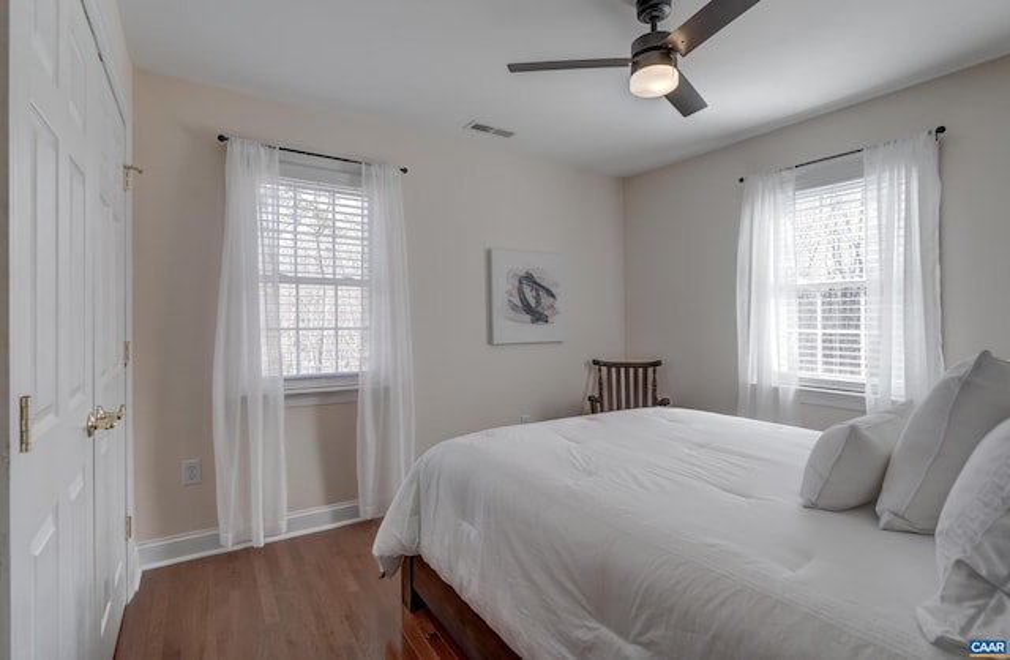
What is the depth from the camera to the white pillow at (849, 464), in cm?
127.9
